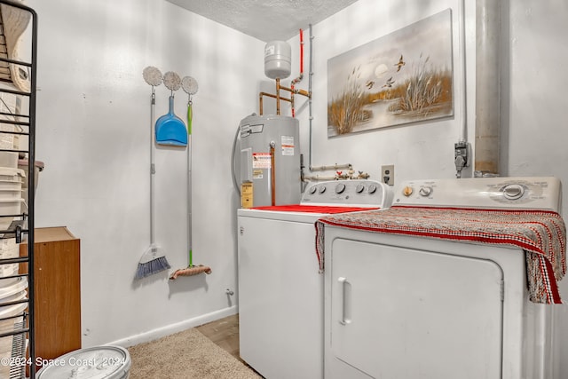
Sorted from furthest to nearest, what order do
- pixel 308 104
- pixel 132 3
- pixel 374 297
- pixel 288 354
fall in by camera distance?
pixel 308 104
pixel 132 3
pixel 288 354
pixel 374 297

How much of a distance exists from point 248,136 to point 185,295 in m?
1.33

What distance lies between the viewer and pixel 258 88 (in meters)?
2.77

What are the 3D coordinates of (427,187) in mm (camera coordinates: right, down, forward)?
(769, -10, 1595)

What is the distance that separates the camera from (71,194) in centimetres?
184

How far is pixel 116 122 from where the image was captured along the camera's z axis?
2014 mm

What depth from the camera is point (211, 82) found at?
96.8 inches

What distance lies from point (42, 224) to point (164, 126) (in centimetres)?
95

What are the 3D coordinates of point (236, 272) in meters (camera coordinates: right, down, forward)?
(-0.42, 0.74, 2.65)

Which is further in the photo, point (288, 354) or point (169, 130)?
point (169, 130)

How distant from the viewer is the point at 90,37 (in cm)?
191

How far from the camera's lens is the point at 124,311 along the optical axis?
80.0 inches

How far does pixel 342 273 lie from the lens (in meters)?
1.26

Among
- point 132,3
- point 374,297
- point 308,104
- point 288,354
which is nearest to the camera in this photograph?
point 374,297

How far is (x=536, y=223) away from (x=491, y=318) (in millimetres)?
337

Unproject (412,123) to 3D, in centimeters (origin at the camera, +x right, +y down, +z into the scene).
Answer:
(82, -42, 190)

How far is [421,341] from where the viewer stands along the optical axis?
39.4 inches

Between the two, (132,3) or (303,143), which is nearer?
(132,3)

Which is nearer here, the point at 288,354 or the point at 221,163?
the point at 288,354

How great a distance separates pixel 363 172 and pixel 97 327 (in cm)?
207

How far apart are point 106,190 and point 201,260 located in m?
0.88

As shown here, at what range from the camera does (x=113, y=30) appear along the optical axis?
1990 millimetres

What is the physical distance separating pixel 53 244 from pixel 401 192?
165 centimetres
